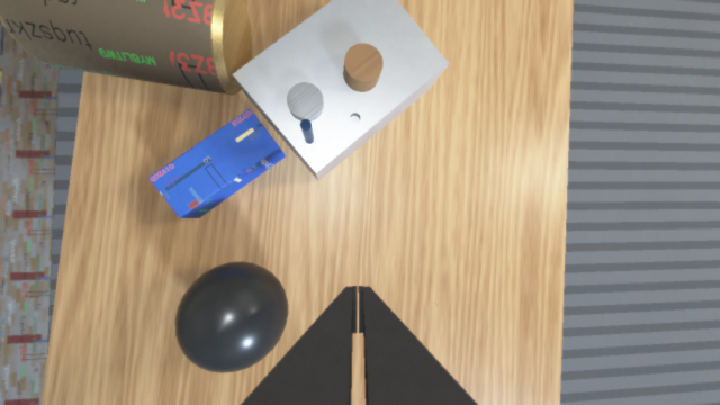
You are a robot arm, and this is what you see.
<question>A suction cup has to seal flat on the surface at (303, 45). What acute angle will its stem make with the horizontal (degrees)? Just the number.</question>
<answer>90</answer>
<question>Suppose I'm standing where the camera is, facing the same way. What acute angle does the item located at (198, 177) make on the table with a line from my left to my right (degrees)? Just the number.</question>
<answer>37</answer>
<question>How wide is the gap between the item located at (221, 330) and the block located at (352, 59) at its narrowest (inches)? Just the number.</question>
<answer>2.8</answer>
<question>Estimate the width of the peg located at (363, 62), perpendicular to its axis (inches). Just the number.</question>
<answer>1.0</answer>
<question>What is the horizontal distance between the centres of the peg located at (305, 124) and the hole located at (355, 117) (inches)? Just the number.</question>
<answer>1.3</answer>
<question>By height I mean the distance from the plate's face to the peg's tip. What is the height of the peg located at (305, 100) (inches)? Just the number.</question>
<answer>0.3</answer>
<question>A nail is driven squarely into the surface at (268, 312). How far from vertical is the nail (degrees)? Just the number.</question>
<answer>52</answer>
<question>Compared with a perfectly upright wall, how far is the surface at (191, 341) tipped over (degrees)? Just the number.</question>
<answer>64</answer>
